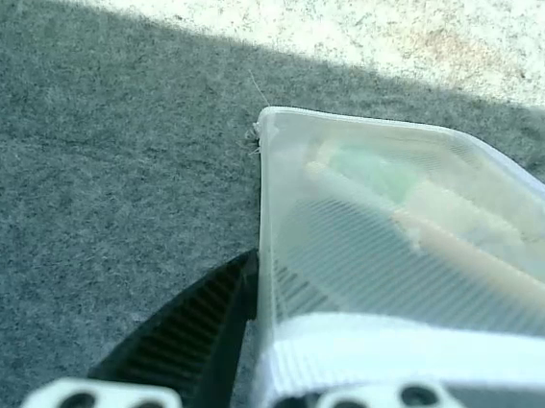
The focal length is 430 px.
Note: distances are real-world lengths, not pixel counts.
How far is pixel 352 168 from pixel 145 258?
13.3 cm

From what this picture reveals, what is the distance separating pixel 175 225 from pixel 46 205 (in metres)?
0.079

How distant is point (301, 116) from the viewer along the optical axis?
0.264 meters

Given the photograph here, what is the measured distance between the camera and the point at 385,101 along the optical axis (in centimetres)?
26.8

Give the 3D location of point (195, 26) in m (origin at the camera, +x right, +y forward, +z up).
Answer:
(-0.048, 0.272, 0.111)

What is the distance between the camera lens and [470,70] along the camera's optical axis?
0.887 feet

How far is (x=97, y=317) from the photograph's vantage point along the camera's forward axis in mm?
259

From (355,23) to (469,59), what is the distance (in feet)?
0.244

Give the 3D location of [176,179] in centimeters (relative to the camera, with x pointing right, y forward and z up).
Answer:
(-5.9, 26.5, 1.5)

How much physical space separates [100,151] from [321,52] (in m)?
0.149

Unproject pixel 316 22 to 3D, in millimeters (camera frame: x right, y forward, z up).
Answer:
(28, 272, 114)

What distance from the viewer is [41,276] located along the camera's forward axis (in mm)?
261

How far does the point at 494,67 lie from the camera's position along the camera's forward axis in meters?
0.270

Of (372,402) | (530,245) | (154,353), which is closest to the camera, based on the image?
(372,402)

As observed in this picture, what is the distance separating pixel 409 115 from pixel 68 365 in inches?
9.97

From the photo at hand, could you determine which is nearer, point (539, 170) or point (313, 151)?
point (313, 151)

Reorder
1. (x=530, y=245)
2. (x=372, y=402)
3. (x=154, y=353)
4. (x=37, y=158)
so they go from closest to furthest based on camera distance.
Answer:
(x=372, y=402) → (x=154, y=353) → (x=530, y=245) → (x=37, y=158)

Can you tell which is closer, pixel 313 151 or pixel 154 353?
pixel 154 353

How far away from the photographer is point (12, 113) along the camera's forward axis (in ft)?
0.877

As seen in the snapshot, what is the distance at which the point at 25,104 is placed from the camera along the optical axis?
0.878 feet

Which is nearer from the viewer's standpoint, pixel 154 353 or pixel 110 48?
pixel 154 353

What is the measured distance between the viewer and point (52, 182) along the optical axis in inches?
10.41

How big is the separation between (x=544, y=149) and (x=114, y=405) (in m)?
0.281
